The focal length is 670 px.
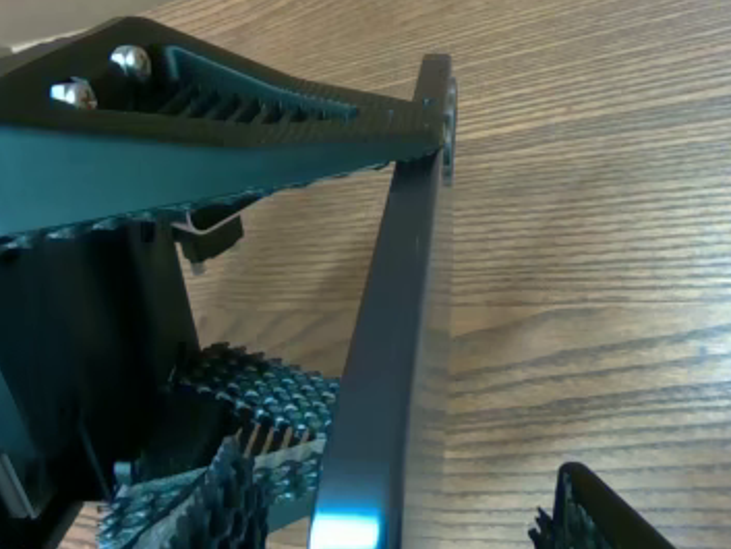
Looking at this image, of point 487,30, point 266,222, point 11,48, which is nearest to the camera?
point 487,30

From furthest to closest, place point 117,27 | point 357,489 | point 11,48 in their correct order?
point 11,48 → point 117,27 → point 357,489

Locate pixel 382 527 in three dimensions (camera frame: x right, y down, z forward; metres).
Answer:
(0.002, 0.024, 0.066)

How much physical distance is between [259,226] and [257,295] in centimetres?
4.4

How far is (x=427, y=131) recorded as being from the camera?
0.393 feet

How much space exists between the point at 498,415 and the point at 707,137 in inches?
6.08

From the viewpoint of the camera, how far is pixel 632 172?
11.68 inches

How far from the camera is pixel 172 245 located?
0.613 ft

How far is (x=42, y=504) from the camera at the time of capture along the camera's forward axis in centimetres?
15.9

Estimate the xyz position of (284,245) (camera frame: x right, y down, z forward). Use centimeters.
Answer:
(-4.7, -1.8, 40.7)

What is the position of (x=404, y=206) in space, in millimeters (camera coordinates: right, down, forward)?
(7, -11, 108)

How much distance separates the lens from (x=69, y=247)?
0.478 feet

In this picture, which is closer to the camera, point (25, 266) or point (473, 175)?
point (25, 266)

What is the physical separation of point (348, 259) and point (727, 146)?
199 millimetres

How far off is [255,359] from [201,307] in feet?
0.795

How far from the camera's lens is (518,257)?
1.046ft

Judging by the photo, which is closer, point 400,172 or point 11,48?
point 400,172

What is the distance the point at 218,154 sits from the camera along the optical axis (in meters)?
0.111

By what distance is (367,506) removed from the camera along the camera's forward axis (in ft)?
0.220

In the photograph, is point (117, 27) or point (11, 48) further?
point (11, 48)

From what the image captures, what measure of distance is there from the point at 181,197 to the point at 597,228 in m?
0.231

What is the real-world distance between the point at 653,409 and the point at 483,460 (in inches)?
3.12

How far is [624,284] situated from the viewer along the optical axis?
0.942ft
